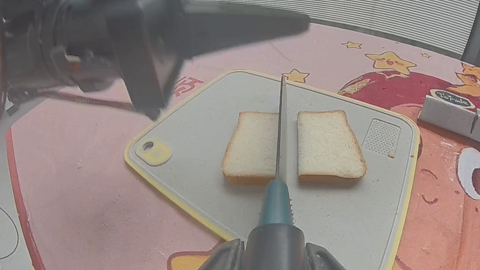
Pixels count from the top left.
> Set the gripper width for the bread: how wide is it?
5.5cm or so.
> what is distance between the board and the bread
I get 7.0cm.
